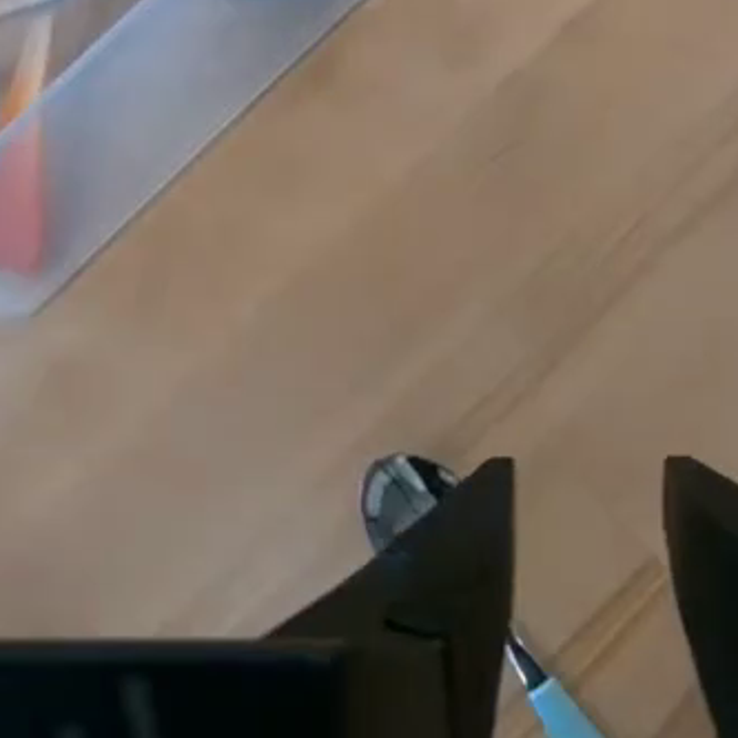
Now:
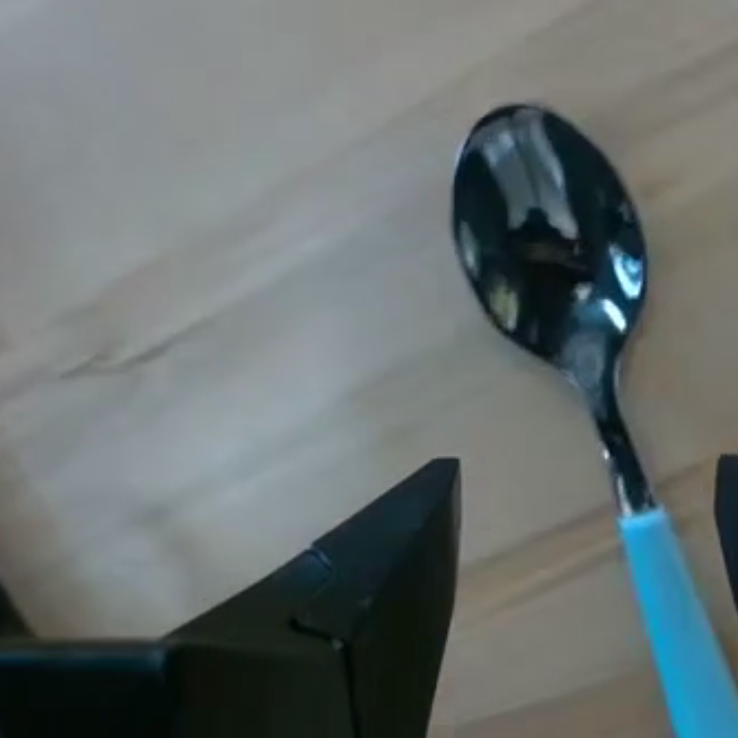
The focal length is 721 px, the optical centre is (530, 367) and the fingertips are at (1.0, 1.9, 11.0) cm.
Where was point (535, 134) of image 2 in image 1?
[403, 465]
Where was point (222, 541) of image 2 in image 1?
out of view
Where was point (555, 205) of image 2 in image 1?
[425, 501]
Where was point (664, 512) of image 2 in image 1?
[556, 681]
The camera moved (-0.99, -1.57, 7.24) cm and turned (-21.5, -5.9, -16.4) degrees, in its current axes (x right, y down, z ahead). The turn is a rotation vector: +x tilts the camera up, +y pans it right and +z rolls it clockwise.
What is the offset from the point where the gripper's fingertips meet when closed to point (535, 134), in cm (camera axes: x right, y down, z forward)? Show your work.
Match in image 1: (403, 465)
Lens distortion: small
Without the rotation = (403, 465) rotated by (21.5, 5.9, 16.4) degrees = (492, 164)
Disparity in x = 492 - 535 = -43 px
Pixels from centre = 492 - 530 = -38 px
Depth = (focal length × move right - pixels from centre × move ahead) / disparity = (721 × (-0.99) - (-38) × 7.24) / (-43) = (-713.79 - (-275.12)) / (-43) = -438.67 / (-43) = 10.2 cm
Right of the camera = (x - centre x) × depth / focal length = (535 - 530) × 10.2 / 721 = 0.1 cm
Down from the camera = (y - centre y) × depth / focal length = (134 - 367) × 10.2 / 721 = -3.3 cm
Offset = (right, down, depth) - fingertips = (0.1, -3.3, 10.2) - (1.0, 1.9, 11.0) = (-0.9, -5.2, -0.8) cm
If I closed now, would that point be between the fingertips? no
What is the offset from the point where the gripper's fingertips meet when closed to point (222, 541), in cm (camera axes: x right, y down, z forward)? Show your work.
Match in image 1: out of view, so can't triangulate
Depth by eye ≈ 13.9 cm
Right of the camera = (x - centre x) × depth / focal length = (222 - 530) × 13.9 / 721 = -5.9 cm
Down from the camera = (y - centre y) × depth / focal length = (541 - 367) × 13.9 / 721 = 3.4 cm
Offset = (right, down, depth) - fingertips = (-5.9, 3.4, 13.9) - (1.0, 1.9, 11.0) = (-6.9, 1.5, 2.9) cm
If I closed now, would that point be between the fingertips? no
